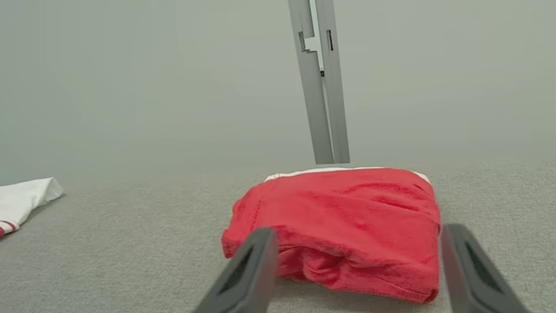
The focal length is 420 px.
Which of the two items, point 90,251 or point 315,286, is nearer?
point 315,286

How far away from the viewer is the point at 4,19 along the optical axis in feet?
3.200

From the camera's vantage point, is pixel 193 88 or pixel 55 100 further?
pixel 55 100

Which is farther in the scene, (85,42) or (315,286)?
(85,42)

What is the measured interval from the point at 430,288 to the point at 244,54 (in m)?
0.677

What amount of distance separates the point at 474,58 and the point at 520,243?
501 millimetres

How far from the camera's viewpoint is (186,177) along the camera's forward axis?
1.895 ft

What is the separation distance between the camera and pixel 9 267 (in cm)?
42.9

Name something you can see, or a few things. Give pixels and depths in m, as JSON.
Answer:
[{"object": "folded garment", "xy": [344, 240], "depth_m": 0.271}]

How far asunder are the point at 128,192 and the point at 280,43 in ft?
1.362

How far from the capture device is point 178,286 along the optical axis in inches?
13.43

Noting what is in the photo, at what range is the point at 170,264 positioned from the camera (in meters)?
0.374

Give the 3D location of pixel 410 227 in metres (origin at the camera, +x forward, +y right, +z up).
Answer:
(0.290, 0.096, -0.051)

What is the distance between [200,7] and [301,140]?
1.020ft

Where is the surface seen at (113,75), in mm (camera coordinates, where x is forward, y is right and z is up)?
(951, -335, 165)

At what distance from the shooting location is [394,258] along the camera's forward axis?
0.848 feet

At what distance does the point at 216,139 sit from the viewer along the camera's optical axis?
36.98 inches

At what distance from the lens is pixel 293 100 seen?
2.809ft
